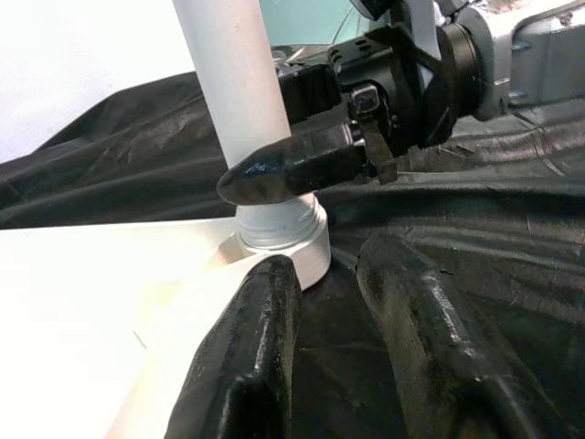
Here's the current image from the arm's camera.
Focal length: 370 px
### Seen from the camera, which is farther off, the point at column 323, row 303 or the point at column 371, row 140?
Between the point at column 323, row 303 and the point at column 371, row 140, the one lying at greater depth is the point at column 323, row 303.

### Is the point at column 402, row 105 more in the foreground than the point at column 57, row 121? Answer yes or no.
Yes.

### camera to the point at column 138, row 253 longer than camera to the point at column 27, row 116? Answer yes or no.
No.

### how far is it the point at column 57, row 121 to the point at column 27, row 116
Measured in 3D, the distance from the point at column 57, row 121 to the point at column 27, row 116 is 4 centimeters.

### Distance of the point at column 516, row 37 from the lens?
The camera's distance to the point at column 516, row 37 comes out to 15 centimeters.

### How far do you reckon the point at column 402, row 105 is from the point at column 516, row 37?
Taking depth into account, the point at column 402, row 105 and the point at column 516, row 37 are 5 centimeters apart.

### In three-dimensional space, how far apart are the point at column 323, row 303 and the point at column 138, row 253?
A string stretched from the point at column 323, row 303 to the point at column 138, row 253 would measure 13 centimeters.

